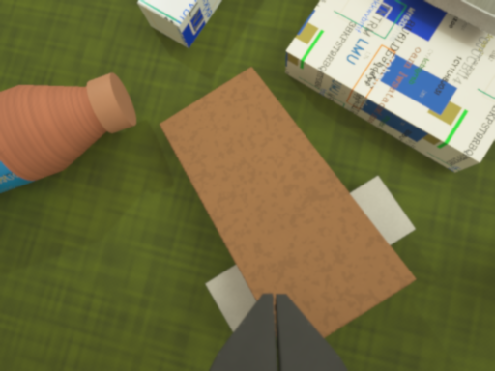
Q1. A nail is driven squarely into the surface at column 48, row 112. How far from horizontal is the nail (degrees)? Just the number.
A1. 68

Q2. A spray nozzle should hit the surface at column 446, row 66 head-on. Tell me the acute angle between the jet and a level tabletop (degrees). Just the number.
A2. 90

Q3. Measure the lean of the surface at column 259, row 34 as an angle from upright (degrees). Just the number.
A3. 90

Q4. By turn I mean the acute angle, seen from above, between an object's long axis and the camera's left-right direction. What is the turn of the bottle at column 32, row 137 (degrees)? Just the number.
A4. 19

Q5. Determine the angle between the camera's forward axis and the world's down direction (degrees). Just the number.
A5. 10

